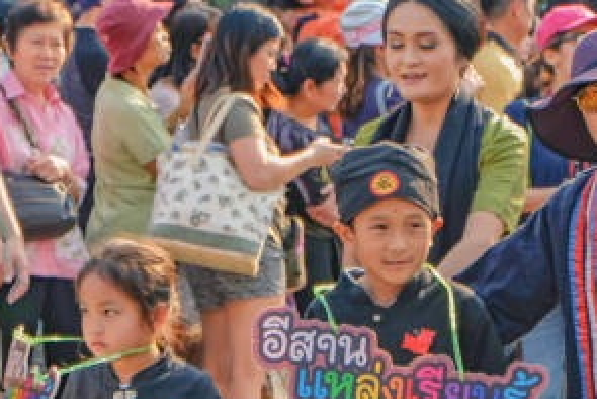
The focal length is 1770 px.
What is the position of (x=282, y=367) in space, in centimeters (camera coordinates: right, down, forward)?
(-4, 37, 385)

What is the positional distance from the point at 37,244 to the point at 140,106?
0.68 m

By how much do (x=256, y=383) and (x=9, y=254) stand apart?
1141 mm

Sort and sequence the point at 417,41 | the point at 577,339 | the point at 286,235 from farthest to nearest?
the point at 286,235
the point at 417,41
the point at 577,339

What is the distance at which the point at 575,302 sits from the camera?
376cm

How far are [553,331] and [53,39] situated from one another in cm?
216

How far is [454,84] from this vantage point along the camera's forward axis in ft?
15.2

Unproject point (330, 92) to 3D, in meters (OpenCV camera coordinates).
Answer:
(0.14, -0.45, 7.41)

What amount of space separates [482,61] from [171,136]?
128 centimetres

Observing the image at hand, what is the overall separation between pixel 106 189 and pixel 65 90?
1.07 metres

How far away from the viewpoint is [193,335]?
16.7 feet

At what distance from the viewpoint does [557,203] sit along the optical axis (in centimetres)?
387

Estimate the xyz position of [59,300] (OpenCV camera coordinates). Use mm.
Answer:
(-932, 395, 6874)

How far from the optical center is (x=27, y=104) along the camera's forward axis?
6812 mm

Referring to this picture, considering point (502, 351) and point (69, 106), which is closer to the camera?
point (502, 351)

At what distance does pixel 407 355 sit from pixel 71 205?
10.1 feet

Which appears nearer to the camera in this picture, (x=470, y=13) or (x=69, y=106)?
(x=470, y=13)

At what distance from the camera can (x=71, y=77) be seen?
7.79 meters

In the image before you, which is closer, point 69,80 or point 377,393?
point 377,393

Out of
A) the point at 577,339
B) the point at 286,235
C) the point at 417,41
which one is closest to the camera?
the point at 577,339

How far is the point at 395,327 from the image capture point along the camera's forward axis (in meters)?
3.93

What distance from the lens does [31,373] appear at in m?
4.77

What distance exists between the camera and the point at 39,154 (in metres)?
6.76
